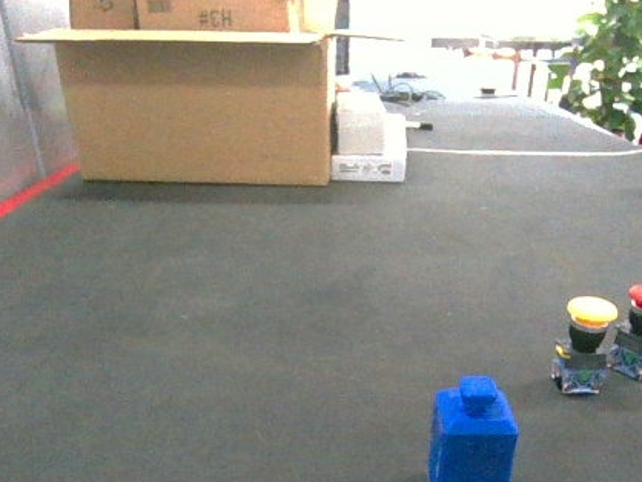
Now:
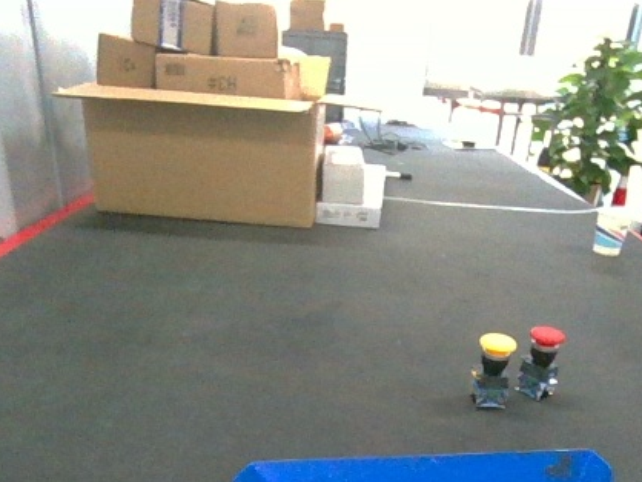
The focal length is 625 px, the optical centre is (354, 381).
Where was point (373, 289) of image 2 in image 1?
[408, 250]
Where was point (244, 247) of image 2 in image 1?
[252, 211]
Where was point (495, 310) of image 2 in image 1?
[558, 268]
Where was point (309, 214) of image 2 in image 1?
[324, 169]
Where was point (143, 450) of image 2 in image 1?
[133, 478]
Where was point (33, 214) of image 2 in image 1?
[9, 186]
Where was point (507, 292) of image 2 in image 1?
[567, 246]
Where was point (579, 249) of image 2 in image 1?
[639, 193]
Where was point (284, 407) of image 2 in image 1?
[316, 407]
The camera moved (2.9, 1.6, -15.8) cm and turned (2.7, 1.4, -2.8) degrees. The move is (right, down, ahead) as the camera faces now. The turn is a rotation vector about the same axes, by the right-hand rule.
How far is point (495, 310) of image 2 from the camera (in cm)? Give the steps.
Match in image 1: (558, 268)
Lens distortion: small
With the camera's turn undone = (558, 268) rotated by (-2.7, -1.4, 2.8) degrees = (544, 308)
Shift in x = 544 - 495 = 49 px
Pixels from centre = 544 - 354 = 190 px
Depth = (focal length * move right - pixels from centre * move ahead) / shift = (625 * 2.9 - 190 * (-15.8)) / 49 = (1812.5 - (-3002)) / 49 = 4814.5 / 49 = 98.3 cm
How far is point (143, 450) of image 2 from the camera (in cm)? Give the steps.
Match in image 1: (133, 478)
Lens distortion: small
With the camera's turn undone = (133, 478) rotated by (-2.7, -1.4, 2.8) degrees = (108, 498)
Shift in y = 498 - 450 = 48 px
Pixels from centre = 498 - 381 = 117 px
Depth = (focal length * move down - pixels from centre * move ahead) / shift = (625 * 1.6 - 117 * (-15.8)) / 48 = (1000 - (-1848.6)) / 48 = 2848.6 / 48 = 59.3 cm
